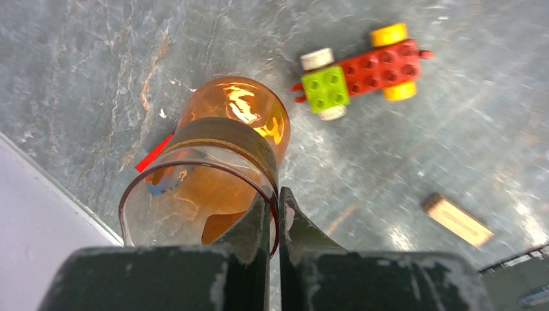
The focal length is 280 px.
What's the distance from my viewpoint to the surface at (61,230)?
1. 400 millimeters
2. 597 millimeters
1
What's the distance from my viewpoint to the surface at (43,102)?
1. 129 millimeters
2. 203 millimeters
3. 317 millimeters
3
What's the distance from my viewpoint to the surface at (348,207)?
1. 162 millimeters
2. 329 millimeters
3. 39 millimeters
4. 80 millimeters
2
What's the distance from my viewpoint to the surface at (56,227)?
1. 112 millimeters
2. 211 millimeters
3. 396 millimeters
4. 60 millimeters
3
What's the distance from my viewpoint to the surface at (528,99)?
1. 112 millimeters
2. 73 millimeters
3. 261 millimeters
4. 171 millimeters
3
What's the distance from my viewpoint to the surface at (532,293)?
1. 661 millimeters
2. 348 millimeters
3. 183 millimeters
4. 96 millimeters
2
